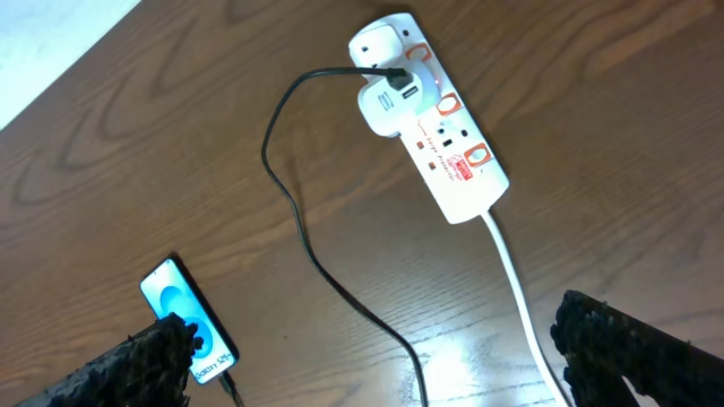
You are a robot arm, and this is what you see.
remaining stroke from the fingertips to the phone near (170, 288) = 30.5 cm
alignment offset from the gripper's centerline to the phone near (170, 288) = left by 24.3 cm, down by 22.4 cm
